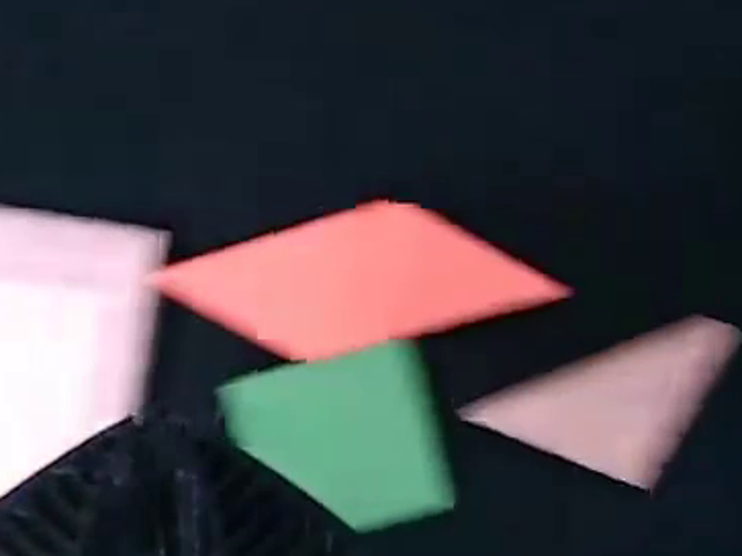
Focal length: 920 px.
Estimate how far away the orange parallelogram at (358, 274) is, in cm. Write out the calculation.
Real size ≈ 2.6 cm
Opposite edges: (343, 211), (375, 342)
Size in pixels = √((375 − 343)² + (342 − 211)²) = 135 px
Distance = focal length × real size ÷ size in pixels = 920 × 2.6 ÷ 135 = 17.7 cm
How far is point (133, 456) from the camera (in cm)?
12.3
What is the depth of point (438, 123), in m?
0.17
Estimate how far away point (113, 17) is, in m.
0.17
